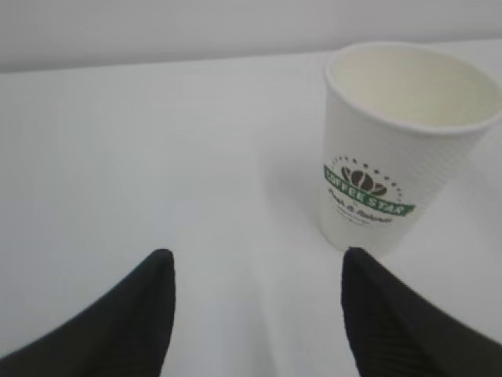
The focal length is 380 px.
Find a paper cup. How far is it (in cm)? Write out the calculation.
Location: (410, 107)
Edges: (407, 230), (415, 45)
Size in pixels = sqrt((415 - 407)**2 + (230 - 45)**2) = 185 px
Physical size ~ 10.6 cm
Distance from the camera = focal length * physical size / size in pixels = 380 * 10.6 / 185 = 21.8 cm
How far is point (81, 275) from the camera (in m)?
0.234
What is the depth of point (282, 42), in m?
0.474
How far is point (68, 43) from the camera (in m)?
0.424
